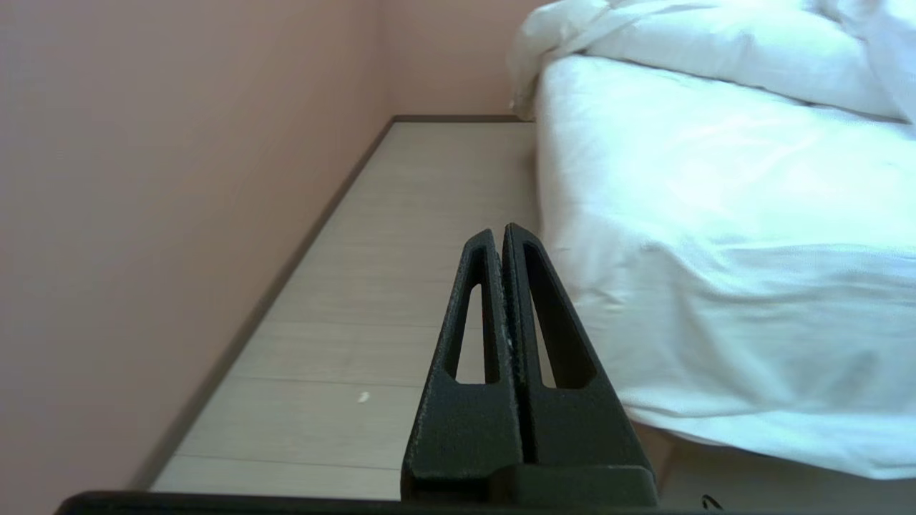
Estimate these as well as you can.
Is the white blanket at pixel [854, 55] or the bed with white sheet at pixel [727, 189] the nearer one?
The bed with white sheet
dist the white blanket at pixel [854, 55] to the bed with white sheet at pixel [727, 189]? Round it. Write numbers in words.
Forty-three centimetres
